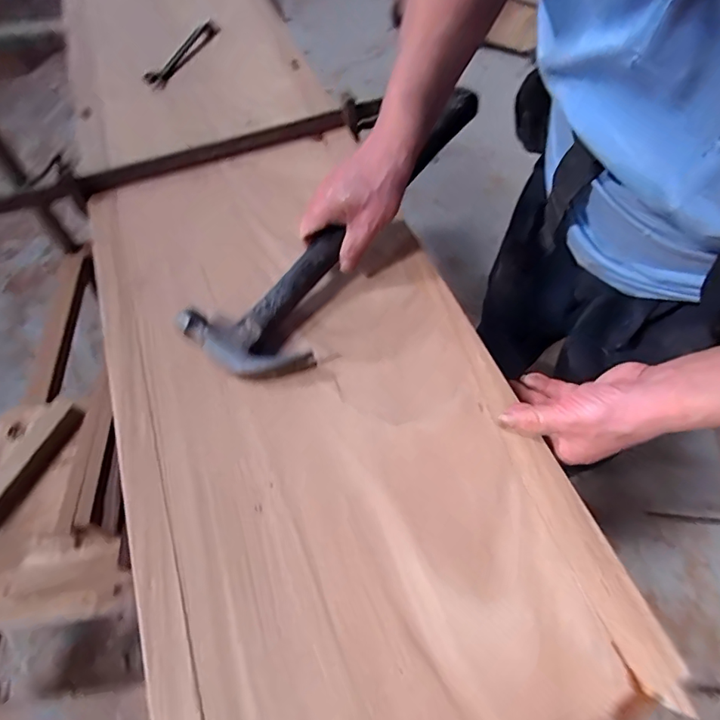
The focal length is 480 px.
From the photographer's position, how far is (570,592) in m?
0.347

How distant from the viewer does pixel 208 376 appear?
45.3 cm

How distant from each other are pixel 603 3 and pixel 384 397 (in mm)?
310

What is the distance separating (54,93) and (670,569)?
268.1cm

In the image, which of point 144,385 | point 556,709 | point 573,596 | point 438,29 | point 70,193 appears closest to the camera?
point 556,709

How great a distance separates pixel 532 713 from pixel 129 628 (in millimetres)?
990

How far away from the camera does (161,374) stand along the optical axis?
1.502ft

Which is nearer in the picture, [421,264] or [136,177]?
[421,264]

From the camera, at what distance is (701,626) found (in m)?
0.976

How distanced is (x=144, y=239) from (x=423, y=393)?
377 mm

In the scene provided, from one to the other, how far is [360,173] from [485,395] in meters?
0.231

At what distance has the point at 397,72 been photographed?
0.419 metres

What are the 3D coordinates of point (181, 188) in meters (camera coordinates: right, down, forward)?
(-0.223, -0.214, 0.611)

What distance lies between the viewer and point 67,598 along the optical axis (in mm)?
851

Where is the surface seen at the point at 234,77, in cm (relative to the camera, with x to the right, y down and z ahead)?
(-21.5, -48.5, 84.3)

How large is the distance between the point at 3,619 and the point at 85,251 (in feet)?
2.928

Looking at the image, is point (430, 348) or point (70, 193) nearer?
point (430, 348)

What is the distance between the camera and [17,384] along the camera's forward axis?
1363 mm

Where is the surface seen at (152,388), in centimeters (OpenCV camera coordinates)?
(-19.2, 2.7, 44.8)

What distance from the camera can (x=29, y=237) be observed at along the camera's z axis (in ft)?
5.198

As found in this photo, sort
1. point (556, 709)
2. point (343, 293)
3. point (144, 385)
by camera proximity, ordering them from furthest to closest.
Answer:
point (343, 293) > point (144, 385) > point (556, 709)

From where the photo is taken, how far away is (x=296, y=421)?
431 mm

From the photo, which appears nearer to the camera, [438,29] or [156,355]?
[438,29]
